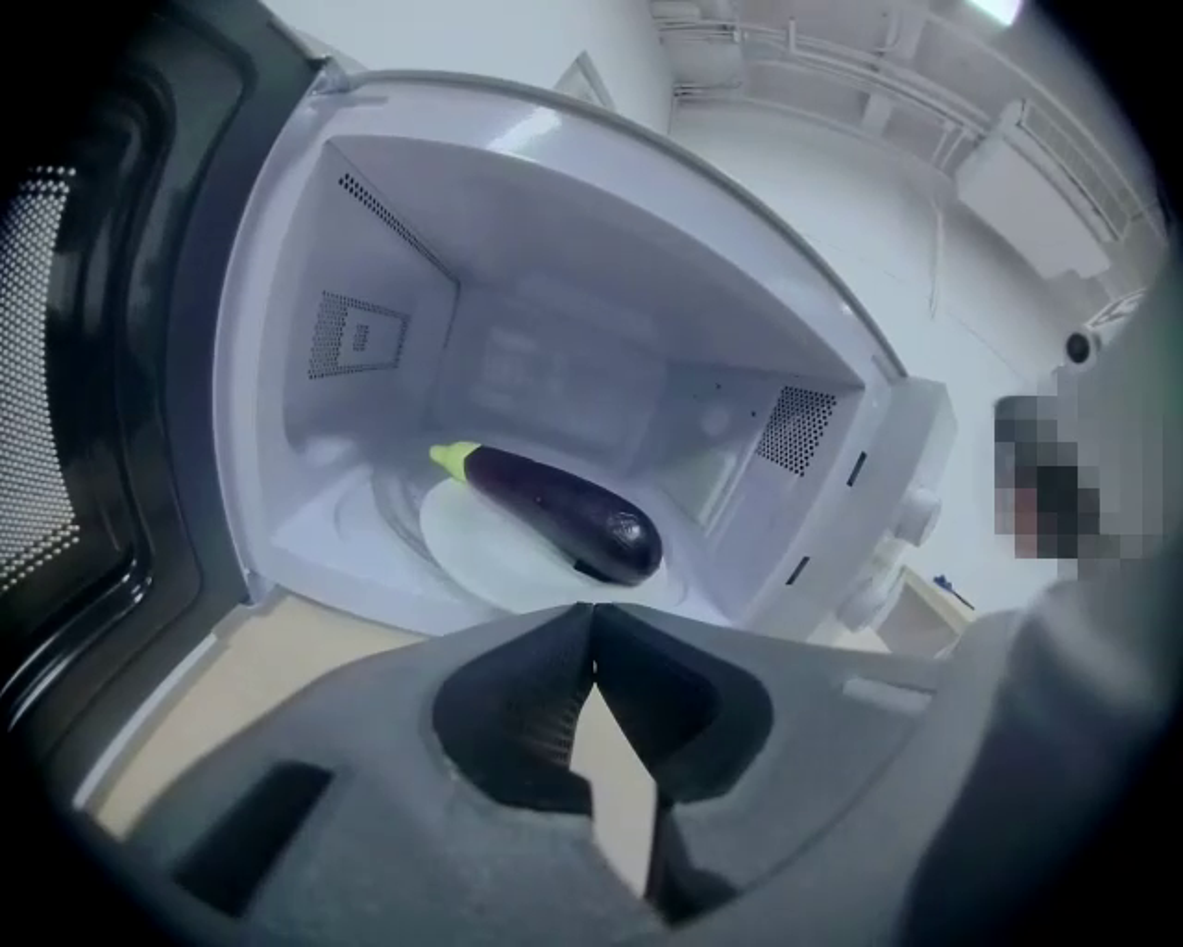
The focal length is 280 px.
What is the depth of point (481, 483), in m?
0.162
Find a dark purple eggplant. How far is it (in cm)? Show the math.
Position in the image: (564, 518)
Opposite edges: (532, 528), (568, 472)
Apparent size = √((568 - 532)² + (528 - 472)²) = 67 px
Physical size ≈ 3.7 cm
Distance from the camera = focal length × physical size / apparent size = 280 × 3.7 / 67 = 15.5 cm
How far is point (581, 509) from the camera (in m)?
0.141
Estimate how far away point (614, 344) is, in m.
0.344
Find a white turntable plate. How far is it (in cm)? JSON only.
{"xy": [472, 552], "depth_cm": 13.9}
